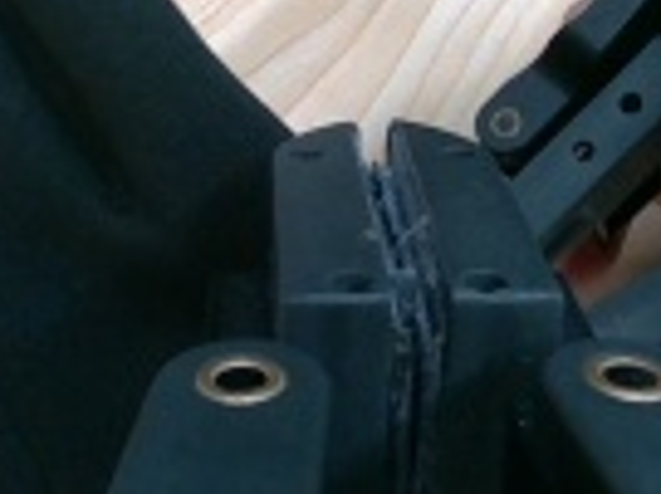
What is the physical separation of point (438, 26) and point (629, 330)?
136mm

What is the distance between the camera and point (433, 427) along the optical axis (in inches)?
3.43

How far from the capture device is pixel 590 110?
16.7cm

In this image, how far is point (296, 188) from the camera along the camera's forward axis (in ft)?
0.34

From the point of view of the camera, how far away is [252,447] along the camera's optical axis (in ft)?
0.23

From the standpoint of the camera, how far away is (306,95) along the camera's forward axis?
0.24m

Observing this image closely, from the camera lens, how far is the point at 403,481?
0.09 metres

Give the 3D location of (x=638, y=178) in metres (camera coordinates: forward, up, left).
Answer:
(0.178, 0.012, -0.051)

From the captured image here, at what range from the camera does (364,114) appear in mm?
245

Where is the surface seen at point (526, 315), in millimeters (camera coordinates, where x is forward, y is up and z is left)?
(85, -5, -15)

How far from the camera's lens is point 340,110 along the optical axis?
24.2 cm

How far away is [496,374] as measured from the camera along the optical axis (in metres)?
0.09

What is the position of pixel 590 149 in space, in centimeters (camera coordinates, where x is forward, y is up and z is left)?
(17.0, 1.6, -4.1)
